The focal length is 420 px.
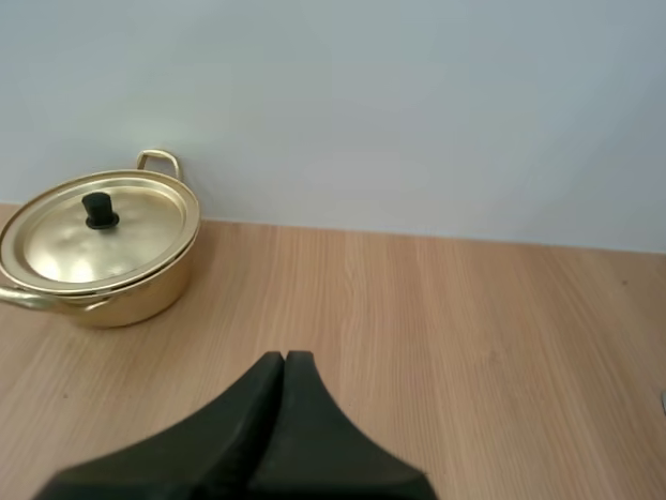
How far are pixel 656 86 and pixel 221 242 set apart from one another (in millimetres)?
457

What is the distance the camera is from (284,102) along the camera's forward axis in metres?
0.401

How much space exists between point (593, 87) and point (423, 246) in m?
0.227

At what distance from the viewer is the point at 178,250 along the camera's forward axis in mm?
357

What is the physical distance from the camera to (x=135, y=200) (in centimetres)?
40.9

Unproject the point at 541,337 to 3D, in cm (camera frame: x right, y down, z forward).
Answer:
(20.5, 8.6, 40.3)

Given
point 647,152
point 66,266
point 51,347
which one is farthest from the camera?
point 647,152

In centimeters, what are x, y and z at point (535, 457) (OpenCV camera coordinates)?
(15.8, 16.2, 31.7)

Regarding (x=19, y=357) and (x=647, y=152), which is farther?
(x=647, y=152)

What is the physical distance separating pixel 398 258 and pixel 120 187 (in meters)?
0.307

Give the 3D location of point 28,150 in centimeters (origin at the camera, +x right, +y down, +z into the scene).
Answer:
(-33.3, -10.9, 45.2)

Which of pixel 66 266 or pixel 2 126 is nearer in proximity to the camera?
pixel 66 266

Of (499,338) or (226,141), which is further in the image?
(226,141)

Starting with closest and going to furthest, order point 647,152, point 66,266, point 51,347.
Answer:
point 66,266, point 51,347, point 647,152

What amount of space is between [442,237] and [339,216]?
0.422ft

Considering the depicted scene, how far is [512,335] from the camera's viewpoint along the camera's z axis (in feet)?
1.323

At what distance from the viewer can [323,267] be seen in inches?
17.97

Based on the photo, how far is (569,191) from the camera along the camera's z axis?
45.6 cm

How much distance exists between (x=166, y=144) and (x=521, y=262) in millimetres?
418

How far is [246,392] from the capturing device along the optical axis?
0.086m

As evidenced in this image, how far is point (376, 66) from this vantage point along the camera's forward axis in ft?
1.229

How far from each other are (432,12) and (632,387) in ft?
1.224

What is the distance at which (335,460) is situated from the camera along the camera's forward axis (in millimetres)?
58
